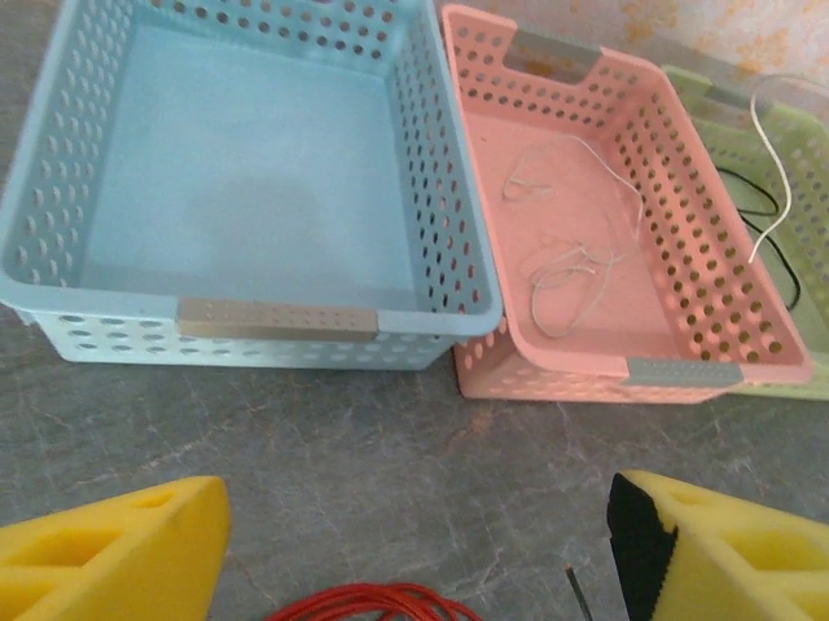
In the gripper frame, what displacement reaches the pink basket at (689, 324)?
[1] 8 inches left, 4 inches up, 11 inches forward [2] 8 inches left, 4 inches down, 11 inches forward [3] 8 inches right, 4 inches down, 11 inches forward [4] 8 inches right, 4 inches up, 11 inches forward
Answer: [3] 8 inches right, 4 inches down, 11 inches forward
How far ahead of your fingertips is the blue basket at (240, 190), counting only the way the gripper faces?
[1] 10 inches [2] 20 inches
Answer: [1] 10 inches
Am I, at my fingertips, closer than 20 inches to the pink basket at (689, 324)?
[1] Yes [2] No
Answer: [1] Yes
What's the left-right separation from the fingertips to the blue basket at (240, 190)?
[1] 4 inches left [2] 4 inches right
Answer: [1] 4 inches left
